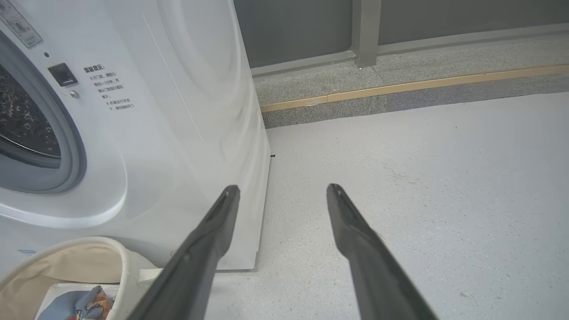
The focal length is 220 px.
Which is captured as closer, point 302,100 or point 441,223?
point 441,223

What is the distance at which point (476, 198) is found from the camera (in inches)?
21.85

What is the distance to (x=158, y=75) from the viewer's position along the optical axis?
237mm

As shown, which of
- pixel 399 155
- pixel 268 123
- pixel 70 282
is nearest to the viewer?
pixel 70 282

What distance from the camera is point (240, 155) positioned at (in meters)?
0.47

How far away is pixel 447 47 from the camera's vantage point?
0.96 meters

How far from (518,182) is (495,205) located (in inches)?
4.69

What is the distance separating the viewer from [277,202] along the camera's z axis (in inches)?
26.08

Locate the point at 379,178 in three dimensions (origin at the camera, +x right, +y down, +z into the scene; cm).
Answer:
(29.9, 5.8, 66.8)

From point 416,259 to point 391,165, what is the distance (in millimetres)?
310

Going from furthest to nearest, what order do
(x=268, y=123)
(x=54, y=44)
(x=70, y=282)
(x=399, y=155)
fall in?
1. (x=268, y=123)
2. (x=399, y=155)
3. (x=70, y=282)
4. (x=54, y=44)

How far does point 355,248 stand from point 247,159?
45.6 cm

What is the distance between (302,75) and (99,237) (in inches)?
37.17

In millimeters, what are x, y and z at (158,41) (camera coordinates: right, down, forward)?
(-137, -131, 239)

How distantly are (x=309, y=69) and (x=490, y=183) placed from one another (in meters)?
0.83

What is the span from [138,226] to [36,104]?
236mm

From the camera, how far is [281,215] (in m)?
0.62

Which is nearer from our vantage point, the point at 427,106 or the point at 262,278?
the point at 262,278

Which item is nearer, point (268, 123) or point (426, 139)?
point (426, 139)

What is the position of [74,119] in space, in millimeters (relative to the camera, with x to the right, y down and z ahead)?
(-260, -49, 267)

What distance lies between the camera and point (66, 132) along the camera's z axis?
27.8 cm

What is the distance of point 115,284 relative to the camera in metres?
0.45

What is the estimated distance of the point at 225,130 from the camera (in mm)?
401
